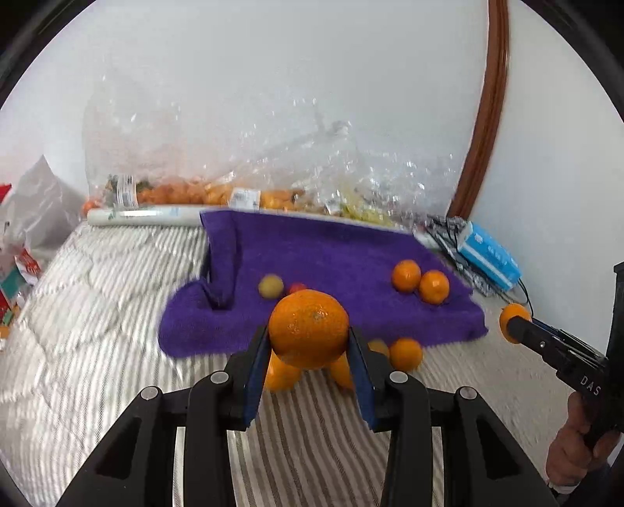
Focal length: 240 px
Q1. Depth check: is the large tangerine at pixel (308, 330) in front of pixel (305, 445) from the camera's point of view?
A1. Yes.

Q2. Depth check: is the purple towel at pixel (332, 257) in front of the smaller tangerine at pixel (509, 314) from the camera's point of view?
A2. No.

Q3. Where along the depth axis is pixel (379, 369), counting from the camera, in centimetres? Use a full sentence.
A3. In camera coordinates, pixel (379, 369) has a depth of 8.4 cm.

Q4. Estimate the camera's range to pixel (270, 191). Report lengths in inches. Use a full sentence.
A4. From the viewpoint of this photo, pixel (270, 191) is 16.4 in away.

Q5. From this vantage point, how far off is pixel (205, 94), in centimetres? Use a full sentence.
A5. Seen from the camera, pixel (205, 94) lies at a depth of 33.6 cm.

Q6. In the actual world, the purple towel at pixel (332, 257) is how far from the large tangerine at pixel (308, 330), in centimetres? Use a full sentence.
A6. From the purple towel at pixel (332, 257) to the large tangerine at pixel (308, 330) it is 24.2 cm.

